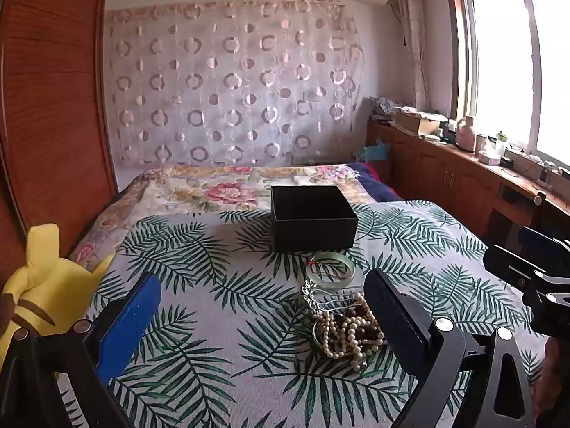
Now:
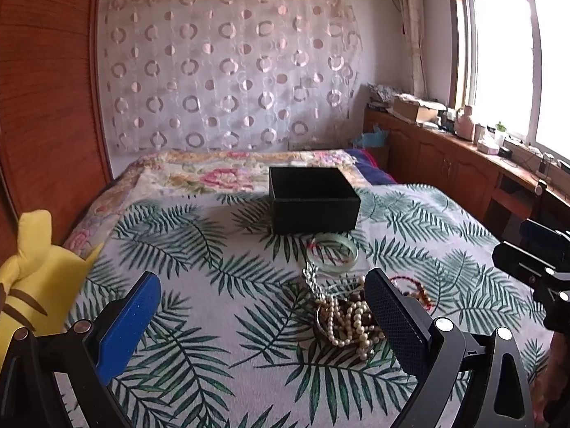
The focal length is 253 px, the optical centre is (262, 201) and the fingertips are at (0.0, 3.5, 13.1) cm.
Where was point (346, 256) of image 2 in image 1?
[344, 273]
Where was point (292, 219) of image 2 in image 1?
[293, 238]
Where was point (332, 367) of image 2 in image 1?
[326, 377]
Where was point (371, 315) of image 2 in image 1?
[365, 329]
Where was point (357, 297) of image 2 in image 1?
[352, 312]
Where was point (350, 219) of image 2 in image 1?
[348, 238]
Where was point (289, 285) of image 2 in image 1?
[288, 301]
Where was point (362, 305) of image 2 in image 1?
[356, 320]
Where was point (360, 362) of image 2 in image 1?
[353, 373]
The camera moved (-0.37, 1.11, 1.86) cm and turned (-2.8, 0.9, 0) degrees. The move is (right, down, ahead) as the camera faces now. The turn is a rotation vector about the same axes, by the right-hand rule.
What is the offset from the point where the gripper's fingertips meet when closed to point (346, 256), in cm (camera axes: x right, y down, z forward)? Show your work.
Same point in image 1: (344, 273)
Lens distortion: small
With the camera's turn undone = (344, 273) rotated by (2.8, -0.9, 0) degrees = (339, 259)
Shift in x = 339 − 346 = -7 px, too small to triangulate
Depth ≈ 32.1 cm
Right of the camera ≈ 11.3 cm
Down from the camera ≈ 7.5 cm
From the fingertips = (right, down, depth) − fingertips = (11.3, 7.5, 32.1) − (0.0, 3.5, 13.1) = (11.3, 4.0, 19.0) cm
Between the fingers? no
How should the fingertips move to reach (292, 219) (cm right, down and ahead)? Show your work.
Same point in image 1: (293, 238)
Lens distortion: small
With the camera's turn undone = (293, 238) rotated by (2.8, -0.9, 0) degrees = (289, 225)
Shift in y = 225 − 219 = 6 px, too small to triangulate
Depth ≈ 35.4 cm
Right of the camera = (x − centre x) × depth ÷ focal length = (292 − 262) × 35.4 ÷ 253 = 4.2 cm
Down from the camera = (y − centre y) × depth ÷ focal length = (219 − 201) × 35.4 ÷ 253 = 2.5 cm
From the fingertips = (right, down, depth) − fingertips = (4.2, 2.5, 35.4) − (0.0, 3.5, 13.1) = (4.2, -1.0, 22.3) cm
Between the fingers? no
